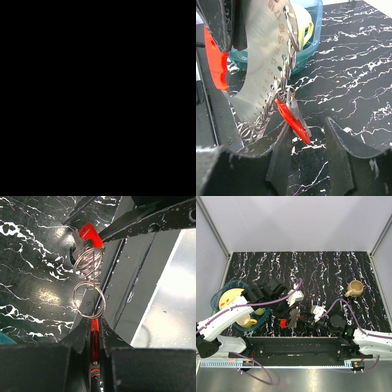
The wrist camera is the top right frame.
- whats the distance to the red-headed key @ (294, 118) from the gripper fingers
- roughly 21 millimetres
